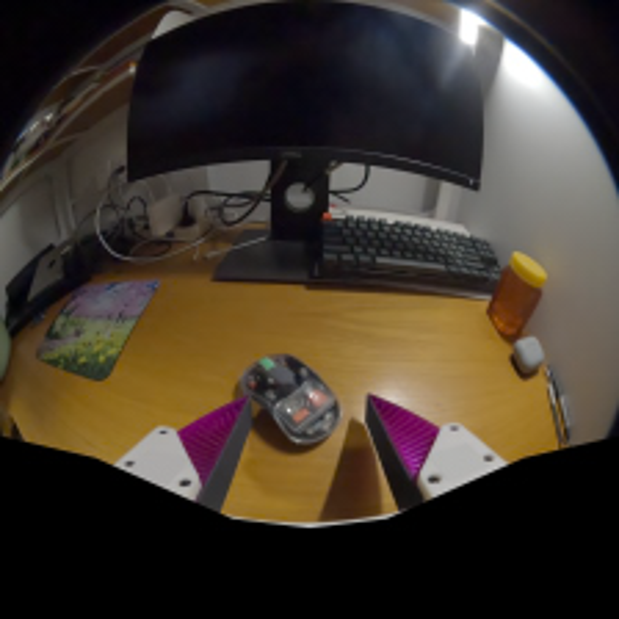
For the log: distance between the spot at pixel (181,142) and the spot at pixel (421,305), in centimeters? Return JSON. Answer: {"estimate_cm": 42.8}
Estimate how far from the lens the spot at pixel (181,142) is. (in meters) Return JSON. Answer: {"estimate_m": 0.242}
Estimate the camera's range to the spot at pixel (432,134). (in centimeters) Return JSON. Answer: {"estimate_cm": 23.0}
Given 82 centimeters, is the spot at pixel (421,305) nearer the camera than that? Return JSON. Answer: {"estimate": true}
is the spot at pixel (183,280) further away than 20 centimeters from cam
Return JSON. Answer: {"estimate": true}
